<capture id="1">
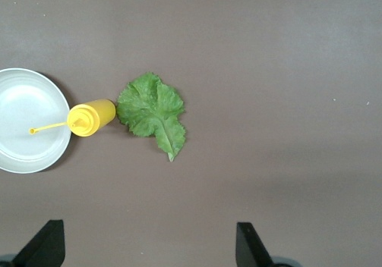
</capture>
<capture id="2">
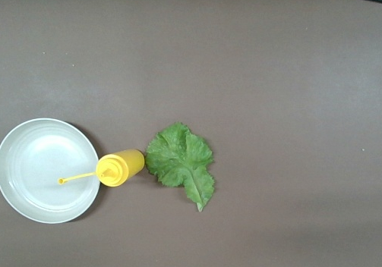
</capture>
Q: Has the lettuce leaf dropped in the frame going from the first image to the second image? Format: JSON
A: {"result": "yes"}
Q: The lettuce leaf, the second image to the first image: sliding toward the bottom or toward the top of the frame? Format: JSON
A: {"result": "toward the top"}
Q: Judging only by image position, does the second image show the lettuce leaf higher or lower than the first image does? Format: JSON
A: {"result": "lower"}
